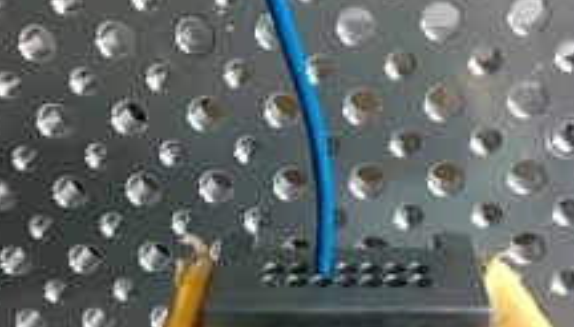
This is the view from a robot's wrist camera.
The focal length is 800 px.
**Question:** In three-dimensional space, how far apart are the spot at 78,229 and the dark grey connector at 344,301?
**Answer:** ~127 millimeters

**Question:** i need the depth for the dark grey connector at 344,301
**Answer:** ~113 millimeters

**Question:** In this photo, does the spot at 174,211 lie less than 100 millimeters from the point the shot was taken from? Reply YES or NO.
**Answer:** NO

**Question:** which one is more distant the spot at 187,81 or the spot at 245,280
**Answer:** The spot at 187,81

